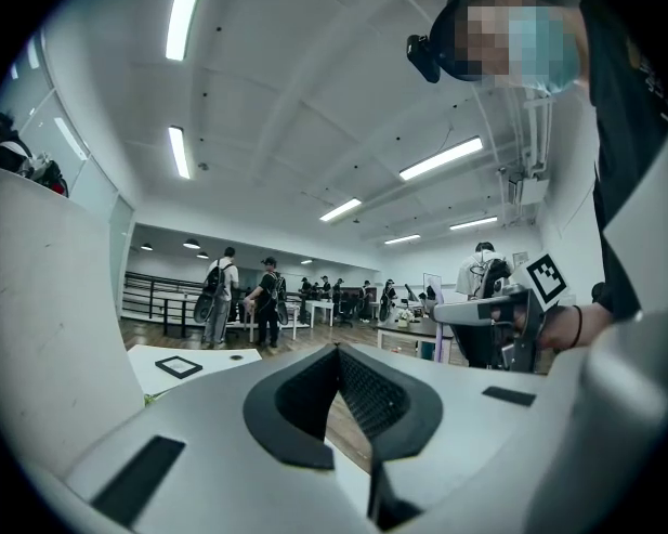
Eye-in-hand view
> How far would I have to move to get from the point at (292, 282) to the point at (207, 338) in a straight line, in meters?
~4.1m.
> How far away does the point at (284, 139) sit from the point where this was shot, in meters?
~2.5m.
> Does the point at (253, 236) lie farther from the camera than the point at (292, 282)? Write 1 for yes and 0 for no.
0
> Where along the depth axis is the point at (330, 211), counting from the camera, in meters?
~3.5m.
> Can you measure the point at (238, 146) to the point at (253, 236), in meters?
~2.2m.
